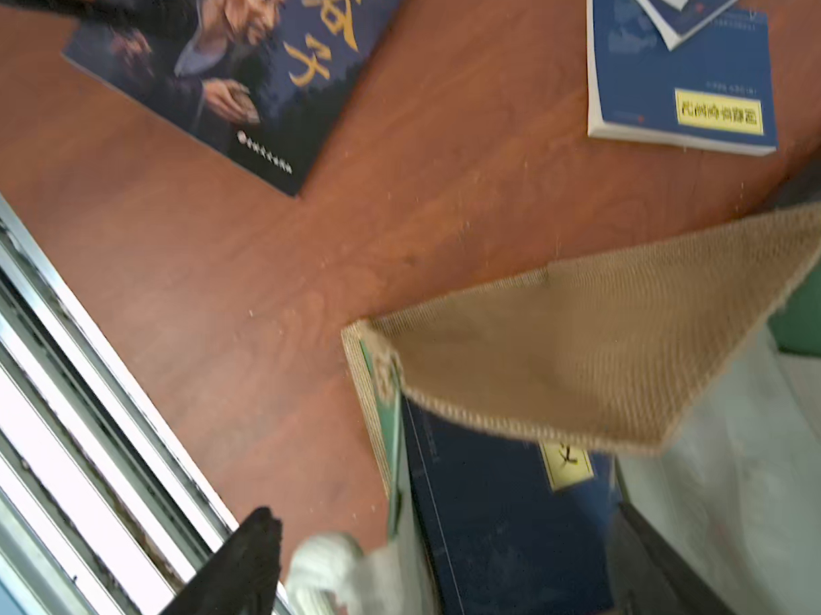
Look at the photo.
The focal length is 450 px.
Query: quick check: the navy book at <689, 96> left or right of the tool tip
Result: right
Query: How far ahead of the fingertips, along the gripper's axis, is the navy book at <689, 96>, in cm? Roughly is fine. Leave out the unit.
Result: 37
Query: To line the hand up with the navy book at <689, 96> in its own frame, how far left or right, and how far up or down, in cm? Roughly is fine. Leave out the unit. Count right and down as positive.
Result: 21, -4
